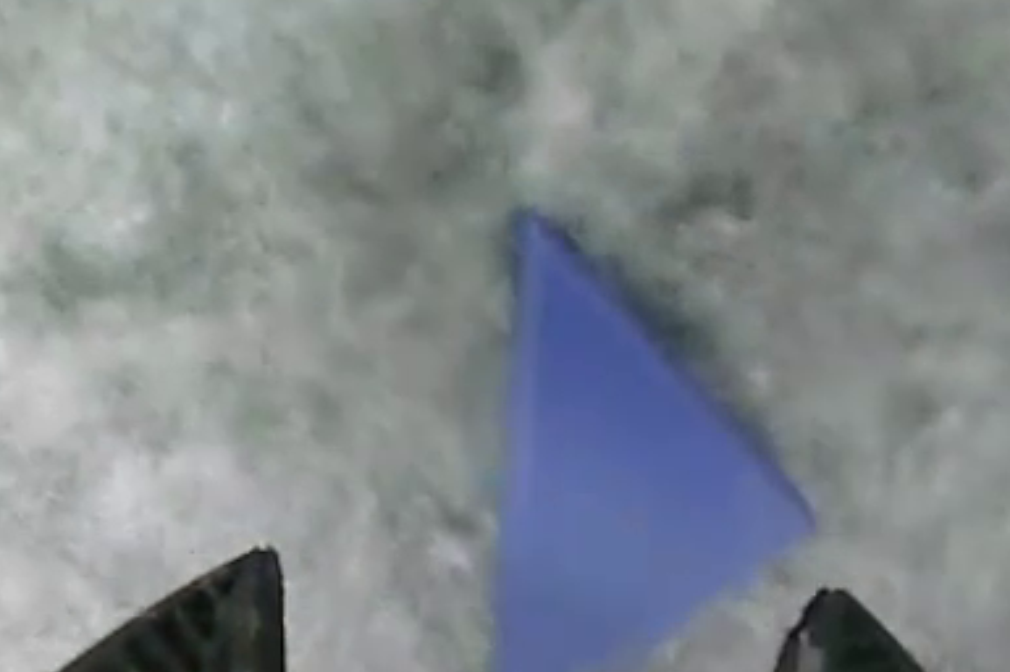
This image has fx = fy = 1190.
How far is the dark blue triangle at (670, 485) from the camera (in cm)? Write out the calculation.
Actual span ≈ 3.4 cm
Opposite edges: (502, 475), (798, 493)
Apparent span = √((798 − 502)² + (493 − 475)²) = 297 px
Distance from the camera = focal length × actual span / apparent span = 1190 × 3.4 / 297 = 13.6 cm
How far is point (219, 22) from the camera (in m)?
0.117
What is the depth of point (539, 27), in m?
0.116
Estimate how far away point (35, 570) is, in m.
0.154
